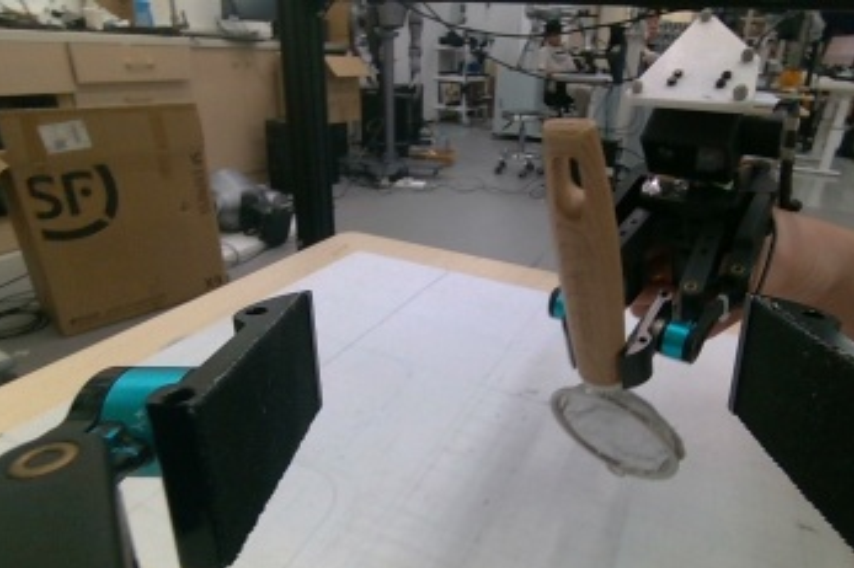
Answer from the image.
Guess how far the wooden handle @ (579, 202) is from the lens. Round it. 17 centimetres
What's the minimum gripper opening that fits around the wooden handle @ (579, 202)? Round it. 2 centimetres
